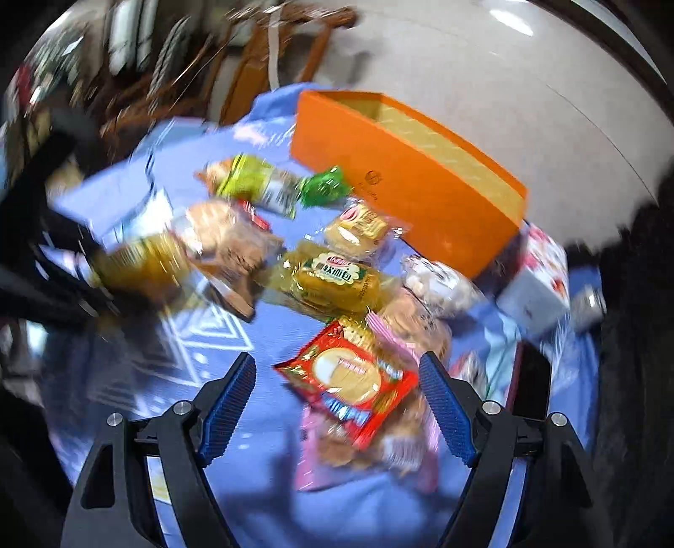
point [218, 306] further from lens than point [198, 429]
Write 1 for yes and 0 for no.
=> 1
Where along the depth axis is the white carton @ [538, 287], counting from the camera (inches)? Roughly is fine. Reply in plain English.
=> Relative to the camera, the white carton @ [538, 287] sits at a depth of 10 inches.
Need to know if the red biscuit packet @ [349, 380] is further from the camera than point [371, 75]. Write 1 for yes and 0 for no.
=> 0
In this picture, how far from the camera is the open orange box @ [405, 181] (inches)? Roughly is fine. Reply in plain English.
=> In this image, the depth of the open orange box @ [405, 181] is roughly 11 inches.
